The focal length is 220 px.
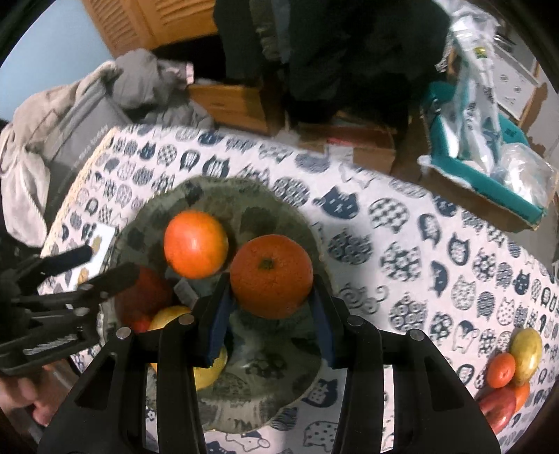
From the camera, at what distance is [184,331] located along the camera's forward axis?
0.067 m

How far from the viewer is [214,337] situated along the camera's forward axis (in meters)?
0.071

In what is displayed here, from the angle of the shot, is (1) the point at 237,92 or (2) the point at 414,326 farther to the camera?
(1) the point at 237,92

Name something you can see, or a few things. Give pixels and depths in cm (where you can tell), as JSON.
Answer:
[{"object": "orange", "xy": [270, 281], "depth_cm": 9.4}, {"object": "teal box", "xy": [488, 181]}]

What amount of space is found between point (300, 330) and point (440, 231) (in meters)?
0.173

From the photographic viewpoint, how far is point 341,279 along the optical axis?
0.601 ft

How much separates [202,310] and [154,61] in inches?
30.09

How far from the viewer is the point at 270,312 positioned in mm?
97

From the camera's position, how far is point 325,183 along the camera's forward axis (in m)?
0.221

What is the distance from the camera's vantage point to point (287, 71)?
14.69 inches

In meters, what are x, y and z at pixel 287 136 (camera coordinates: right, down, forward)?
(0.061, -0.327, 0.738)

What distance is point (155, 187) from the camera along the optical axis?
27.7 centimetres

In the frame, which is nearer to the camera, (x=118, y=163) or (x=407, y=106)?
(x=118, y=163)

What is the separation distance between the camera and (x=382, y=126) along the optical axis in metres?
0.521

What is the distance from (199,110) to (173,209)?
0.641 metres

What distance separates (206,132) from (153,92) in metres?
0.450

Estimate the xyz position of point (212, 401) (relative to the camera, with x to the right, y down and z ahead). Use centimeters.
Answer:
(-5.9, 18.0, 16.1)

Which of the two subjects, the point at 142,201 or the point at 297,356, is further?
the point at 142,201
